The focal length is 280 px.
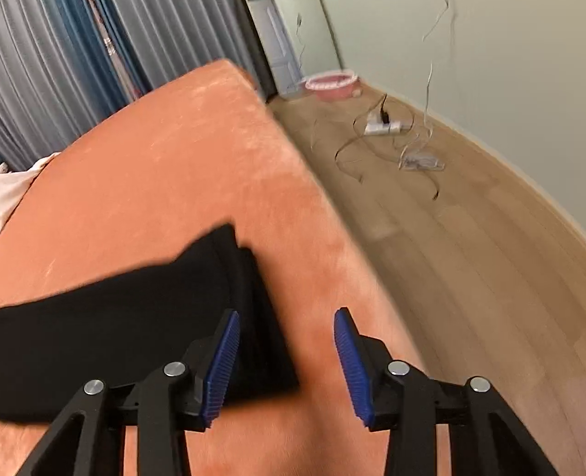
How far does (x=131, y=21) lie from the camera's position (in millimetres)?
1170

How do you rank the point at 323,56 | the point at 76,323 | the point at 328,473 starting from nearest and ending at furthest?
the point at 328,473 < the point at 76,323 < the point at 323,56

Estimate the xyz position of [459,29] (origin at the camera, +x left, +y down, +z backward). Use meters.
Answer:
(-0.600, -0.745, -0.672)

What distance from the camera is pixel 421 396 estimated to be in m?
0.06

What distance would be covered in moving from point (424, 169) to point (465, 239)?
36.1cm

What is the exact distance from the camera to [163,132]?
0.56 meters

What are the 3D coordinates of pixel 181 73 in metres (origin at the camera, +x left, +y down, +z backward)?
(0.723, -1.088, -1.535)

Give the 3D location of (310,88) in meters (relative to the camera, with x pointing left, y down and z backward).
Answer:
(-0.116, -0.959, -1.648)

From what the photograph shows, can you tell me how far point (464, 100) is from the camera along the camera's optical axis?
2.884 feet

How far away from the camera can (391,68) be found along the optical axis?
4.051 ft

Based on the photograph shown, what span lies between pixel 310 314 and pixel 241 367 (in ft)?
0.18

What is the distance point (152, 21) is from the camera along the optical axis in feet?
4.02

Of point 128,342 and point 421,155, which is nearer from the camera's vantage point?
point 128,342

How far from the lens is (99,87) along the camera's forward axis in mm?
1382

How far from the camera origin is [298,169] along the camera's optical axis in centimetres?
29.4

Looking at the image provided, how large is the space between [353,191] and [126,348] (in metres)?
0.93

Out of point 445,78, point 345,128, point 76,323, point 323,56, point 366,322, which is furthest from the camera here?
point 323,56

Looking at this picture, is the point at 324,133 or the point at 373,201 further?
the point at 324,133

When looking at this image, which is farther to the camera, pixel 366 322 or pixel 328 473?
pixel 366 322

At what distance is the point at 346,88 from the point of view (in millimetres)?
1568

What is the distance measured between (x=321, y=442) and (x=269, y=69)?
204.1cm

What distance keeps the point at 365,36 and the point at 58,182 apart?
1.62 meters

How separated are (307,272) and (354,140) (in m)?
1.16
